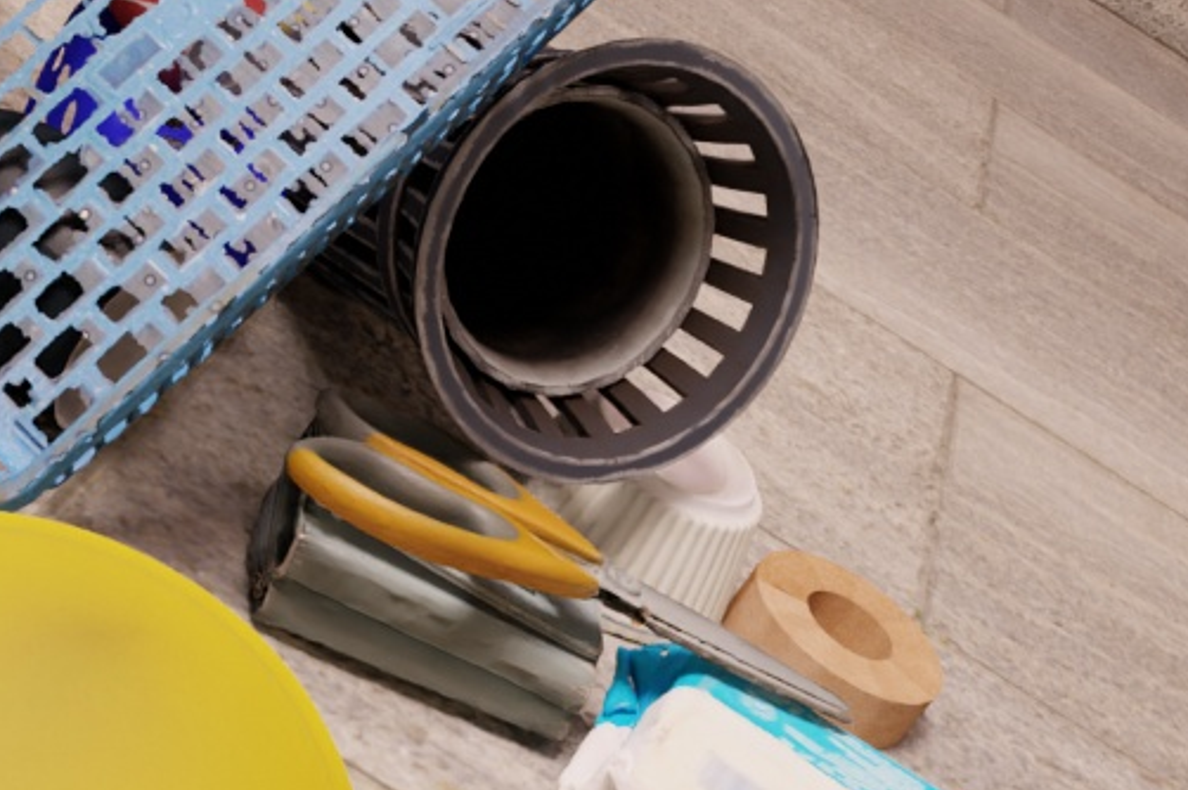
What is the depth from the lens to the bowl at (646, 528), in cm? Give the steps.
Opposite edges: (528, 486), (758, 486)
True size parallel to the image plane ≈ 9.6 cm
Size in the image = 758 - 528 = 230 px
Focal length ≈ 2170 px
Depth = focal length * true size / size in the image = 2170 * 9.6 / 230 = 90.6 cm
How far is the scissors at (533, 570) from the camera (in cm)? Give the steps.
Opposite edges: (315, 414), (851, 724)
True size parallel to the image plane ≈ 21.6 cm
Size in the image = sqrt((851 - 315)^2 + (724 - 414)^2) = 619 px
Depth = focal length * true size / size in the image = 2170 * 21.6 / 619 = 75.7 cm
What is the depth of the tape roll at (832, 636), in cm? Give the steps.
Opposite edges: (753, 566), (926, 710)
True size parallel to the image plane ≈ 9.6 cm
Size in the image = sqrt((926 - 753)^2 + (710 - 566)^2) = 225 px
Depth = focal length * true size / size in the image = 2170 * 9.6 / 225 = 92.6 cm
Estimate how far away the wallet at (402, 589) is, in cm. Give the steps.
Opposite edges: (259, 509), (598, 679)
True size parallel to the image plane ≈ 14.0 cm
Size in the image = sqrt((598 - 259)^2 + (679 - 509)^2) = 379 px
Depth = focal length * true size / size in the image = 2170 * 14.0 / 379 = 80.2 cm
